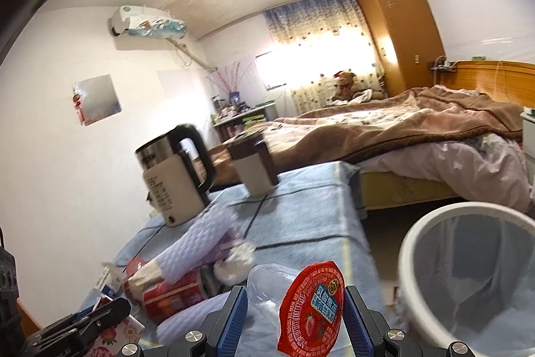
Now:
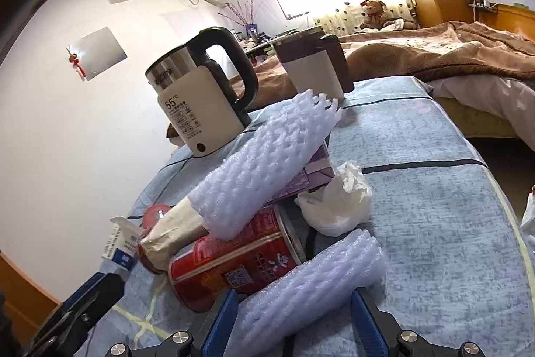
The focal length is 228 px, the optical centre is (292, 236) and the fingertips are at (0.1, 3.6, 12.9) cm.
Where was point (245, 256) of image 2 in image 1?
[180, 293]
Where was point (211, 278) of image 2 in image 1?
[164, 302]
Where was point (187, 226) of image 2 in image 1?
[154, 274]
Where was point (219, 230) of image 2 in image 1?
[169, 278]
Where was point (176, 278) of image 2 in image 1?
[147, 301]
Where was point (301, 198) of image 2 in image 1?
[217, 264]
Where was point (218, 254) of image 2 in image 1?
[168, 290]
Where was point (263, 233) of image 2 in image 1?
[190, 281]
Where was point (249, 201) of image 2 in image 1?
[183, 264]
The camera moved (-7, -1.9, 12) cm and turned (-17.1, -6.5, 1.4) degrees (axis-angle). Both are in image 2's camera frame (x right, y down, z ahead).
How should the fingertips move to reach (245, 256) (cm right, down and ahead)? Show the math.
Match in image 1: (180, 293)
Lens distortion: too large to triangulate
Depth by eye ≈ 12.3 cm
Right of the camera = (x - centre x) × depth / focal length = (245 - 292) × 12.3 / 228 = -2.5 cm
Down from the camera = (y - centre y) × depth / focal length = (256 - 236) × 12.3 / 228 = 1.1 cm
From the fingertips = (right, down, depth) - fingertips = (-2.5, 1.1, 12.3) - (0.1, 3.6, 12.9) = (-2.6, -2.5, -0.6) cm
Is that point where the fingertips would close? no
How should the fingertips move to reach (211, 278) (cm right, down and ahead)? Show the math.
Match in image 1: (164, 302)
Lens distortion: too large to triangulate
Depth by eye ≈ 12.7 cm
Right of the camera ≈ -4.8 cm
Down from the camera ≈ 2.5 cm
From the fingertips = (right, down, depth) - fingertips = (-4.8, 2.5, 12.7) - (0.1, 3.6, 12.9) = (-4.9, -1.1, -0.2) cm
Is that point where the fingertips would close? maybe
